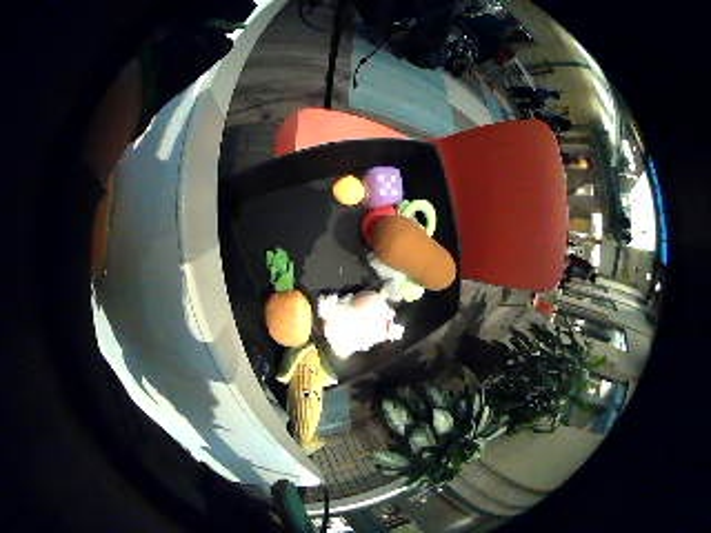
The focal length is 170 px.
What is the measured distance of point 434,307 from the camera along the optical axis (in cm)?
40.1

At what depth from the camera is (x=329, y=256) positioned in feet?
1.135

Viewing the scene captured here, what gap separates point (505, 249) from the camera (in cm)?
29.4

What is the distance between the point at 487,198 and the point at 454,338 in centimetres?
186.7

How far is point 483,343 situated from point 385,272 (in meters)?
2.032

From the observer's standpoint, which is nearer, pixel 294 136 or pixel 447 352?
pixel 294 136

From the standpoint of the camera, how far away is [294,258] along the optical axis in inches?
12.49

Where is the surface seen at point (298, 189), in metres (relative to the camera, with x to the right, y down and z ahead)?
(-0.120, -0.130, 0.300)

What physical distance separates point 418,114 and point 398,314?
1394 millimetres

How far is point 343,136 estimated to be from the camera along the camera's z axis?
1.007 feet

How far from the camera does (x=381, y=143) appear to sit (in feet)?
0.756

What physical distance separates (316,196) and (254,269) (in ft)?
0.617

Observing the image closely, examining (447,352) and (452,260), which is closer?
(452,260)

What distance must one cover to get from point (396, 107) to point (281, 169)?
119.1cm

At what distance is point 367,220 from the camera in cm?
32.1

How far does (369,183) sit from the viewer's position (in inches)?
11.97

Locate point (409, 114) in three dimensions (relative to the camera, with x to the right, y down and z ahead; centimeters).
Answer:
(35.3, -103.0, 94.4)

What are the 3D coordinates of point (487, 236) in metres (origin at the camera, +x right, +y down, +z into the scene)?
(0.292, -0.047, 0.327)

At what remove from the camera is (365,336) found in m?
0.302

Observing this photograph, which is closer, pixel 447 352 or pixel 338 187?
pixel 338 187

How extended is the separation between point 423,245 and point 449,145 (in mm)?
307
